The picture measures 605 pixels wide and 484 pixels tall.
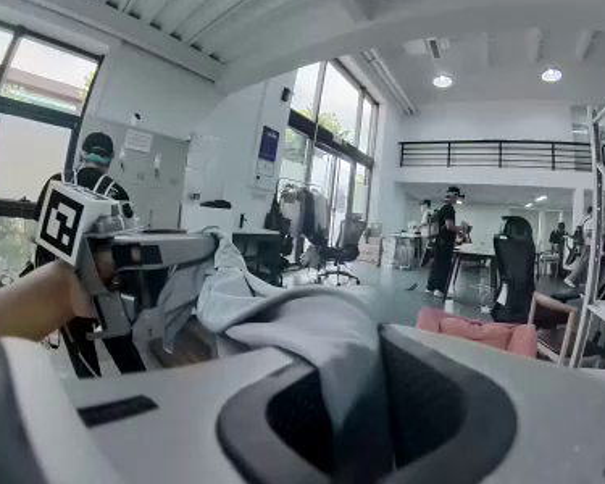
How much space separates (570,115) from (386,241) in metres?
6.381

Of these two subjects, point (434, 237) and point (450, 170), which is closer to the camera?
point (434, 237)

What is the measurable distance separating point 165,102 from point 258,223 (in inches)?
75.13

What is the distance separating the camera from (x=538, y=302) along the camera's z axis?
0.970 meters

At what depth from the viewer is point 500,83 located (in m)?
4.424

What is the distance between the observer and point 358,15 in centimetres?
120.0

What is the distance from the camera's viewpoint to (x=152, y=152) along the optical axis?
197.4cm

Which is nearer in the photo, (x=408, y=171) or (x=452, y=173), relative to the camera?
(x=452, y=173)

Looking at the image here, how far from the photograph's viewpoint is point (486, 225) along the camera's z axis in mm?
6146

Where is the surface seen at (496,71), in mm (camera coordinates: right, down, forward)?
(5304, -4880, 4413)

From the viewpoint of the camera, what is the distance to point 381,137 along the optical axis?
5.965 meters

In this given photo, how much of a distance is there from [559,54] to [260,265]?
886.5cm

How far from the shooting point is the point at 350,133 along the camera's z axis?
546.2 cm

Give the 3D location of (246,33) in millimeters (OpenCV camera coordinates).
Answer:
(-650, -1886, 1837)

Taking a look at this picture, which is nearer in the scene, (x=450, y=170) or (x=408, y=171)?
(x=450, y=170)

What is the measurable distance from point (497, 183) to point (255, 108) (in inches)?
244.26

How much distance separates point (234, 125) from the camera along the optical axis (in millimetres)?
2924
